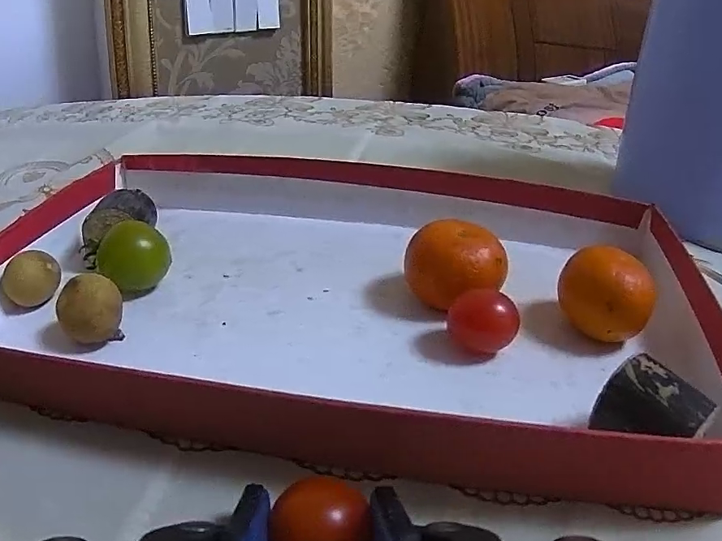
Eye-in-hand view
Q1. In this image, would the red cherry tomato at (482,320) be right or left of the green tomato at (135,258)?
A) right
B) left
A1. A) right

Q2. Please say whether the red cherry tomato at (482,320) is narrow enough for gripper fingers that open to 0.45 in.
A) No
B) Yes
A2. A) No

